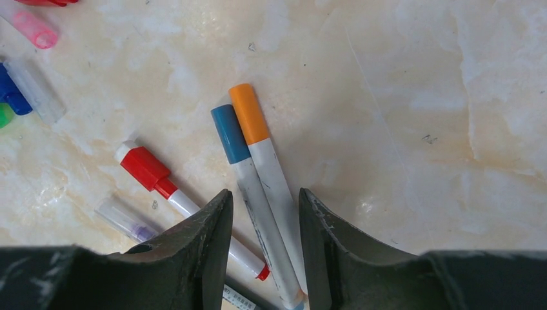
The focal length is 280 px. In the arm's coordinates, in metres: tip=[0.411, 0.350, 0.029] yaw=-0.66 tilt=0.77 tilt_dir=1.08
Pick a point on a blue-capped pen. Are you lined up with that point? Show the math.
Blue-capped pen: at (248, 187)
Spot straight below the gripper: (266, 195)
Gap right in the image ≈ -0.009 m
Gap up in the image ≈ 0.004 m
Image right, in the arm's axes = (cos(yaw), sin(yaw)) = (cos(-0.66), sin(-0.66)) = (0.790, -0.613)
Image up, in the arm's axes = (-sin(yaw), cos(yaw)) = (0.613, 0.790)
Move = gap right × image right + gap up × image up = -0.009 × (0.790, -0.613) + 0.004 × (0.613, 0.790) = (-0.005, 0.009) m
Goal = tip + move = (0.411, 0.350) + (-0.005, 0.009) = (0.406, 0.359) m
Distance to move = √((-0.005)² + 0.009²) = 0.010 m
Lined up (within 0.02 m)? 0.010 < 0.02, so yes
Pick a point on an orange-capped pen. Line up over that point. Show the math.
Orange-capped pen: at (268, 168)
Spot straight below the gripper: (266, 195)
Gap right in the image ≈ 0.001 m
Gap up in the image ≈ 0.015 m
Image right, in the arm's axes = (cos(yaw), sin(yaw)) = (cos(-0.66), sin(-0.66)) = (0.790, -0.613)
Image up, in the arm's axes = (-sin(yaw), cos(yaw)) = (0.613, 0.790)
Move = gap right × image right + gap up × image up = 0.001 × (0.790, -0.613) + 0.015 × (0.613, 0.790) = (0.010, 0.011) m
Goal = tip + move = (0.411, 0.350) + (0.010, 0.011) = (0.421, 0.361) m
Distance to move = √(0.010² + 0.011²) = 0.015 m
Lined up already (within 0.02 m)? 0.015 < 0.02, so yes
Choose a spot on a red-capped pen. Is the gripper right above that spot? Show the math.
Red-capped pen: at (168, 187)
Spot straight below the gripper: (266, 195)
Gap right in the image ≈ -0.057 m
Gap up in the image ≈ 0.001 m
Image right, in the arm's axes = (cos(yaw), sin(yaw)) = (cos(-0.66), sin(-0.66)) = (0.790, -0.613)
Image up, in the arm's axes = (-sin(yaw), cos(yaw)) = (0.613, 0.790)
Move = gap right × image right + gap up × image up = -0.057 × (0.790, -0.613) + 0.001 × (0.613, 0.790) = (-0.044, 0.036) m
Goal = tip + move = (0.411, 0.350) + (-0.044, 0.036) = (0.367, 0.386) m
Distance to move = √((-0.044)² + 0.036²) = 0.057 m
Lined up (within 0.02 m)? 0.057 ≥ 0.02, so no
